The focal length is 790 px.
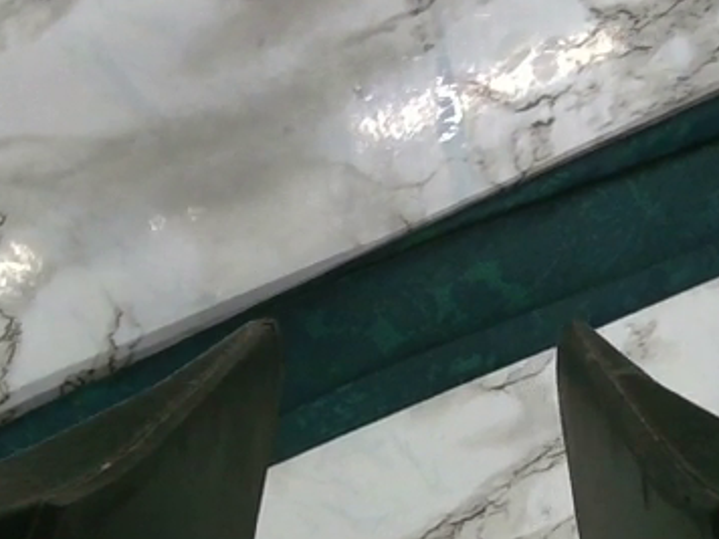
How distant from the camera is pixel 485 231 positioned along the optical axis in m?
0.219

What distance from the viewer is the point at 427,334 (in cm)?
22.1

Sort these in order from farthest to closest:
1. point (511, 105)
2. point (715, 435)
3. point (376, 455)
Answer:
1. point (376, 455)
2. point (511, 105)
3. point (715, 435)

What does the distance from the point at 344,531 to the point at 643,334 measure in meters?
0.118

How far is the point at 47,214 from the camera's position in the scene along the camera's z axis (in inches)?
7.58

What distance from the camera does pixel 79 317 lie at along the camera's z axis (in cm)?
20.5

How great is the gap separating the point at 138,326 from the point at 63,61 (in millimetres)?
68

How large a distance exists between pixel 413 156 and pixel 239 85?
0.161 feet

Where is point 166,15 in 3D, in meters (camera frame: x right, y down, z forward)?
(-0.043, -0.057, 0.181)

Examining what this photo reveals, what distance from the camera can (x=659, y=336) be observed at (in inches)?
10.31

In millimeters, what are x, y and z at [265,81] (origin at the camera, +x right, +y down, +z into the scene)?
(-22, -45, 193)

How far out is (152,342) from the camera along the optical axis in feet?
0.698

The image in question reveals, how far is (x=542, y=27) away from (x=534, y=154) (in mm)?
35

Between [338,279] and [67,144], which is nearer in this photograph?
[67,144]

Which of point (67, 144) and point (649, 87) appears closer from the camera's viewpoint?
point (67, 144)

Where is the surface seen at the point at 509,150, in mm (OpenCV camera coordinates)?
(42, -33, 218)

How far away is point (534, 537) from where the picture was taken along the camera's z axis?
0.284 m

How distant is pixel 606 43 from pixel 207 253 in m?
0.122

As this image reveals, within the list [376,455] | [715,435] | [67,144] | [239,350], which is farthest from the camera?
[376,455]

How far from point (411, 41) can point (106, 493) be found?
0.484 ft

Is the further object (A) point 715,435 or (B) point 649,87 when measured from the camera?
(B) point 649,87

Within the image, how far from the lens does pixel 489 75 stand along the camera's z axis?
0.207m

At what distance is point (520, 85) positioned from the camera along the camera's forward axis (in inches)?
8.29
